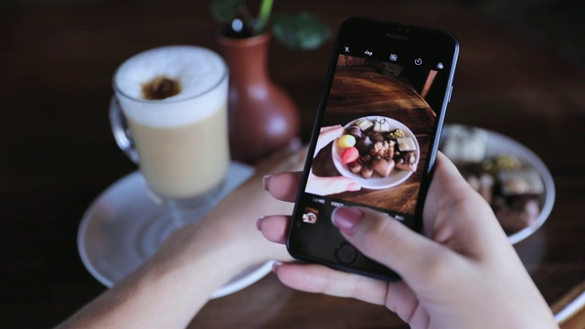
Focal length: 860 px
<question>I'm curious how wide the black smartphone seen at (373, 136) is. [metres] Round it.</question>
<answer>Approximately 0.07 m.</answer>
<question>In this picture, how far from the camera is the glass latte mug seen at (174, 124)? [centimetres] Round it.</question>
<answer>About 60 cm.</answer>
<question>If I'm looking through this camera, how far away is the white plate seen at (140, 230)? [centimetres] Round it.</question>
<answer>I'd estimate 65 cm.</answer>
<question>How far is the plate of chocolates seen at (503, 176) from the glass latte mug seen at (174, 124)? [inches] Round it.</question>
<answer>Around 10 in.</answer>
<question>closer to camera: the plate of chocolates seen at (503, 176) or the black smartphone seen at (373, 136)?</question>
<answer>Pretty sure it's the black smartphone.</answer>
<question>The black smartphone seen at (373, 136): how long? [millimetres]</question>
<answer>Probably 149 mm.</answer>
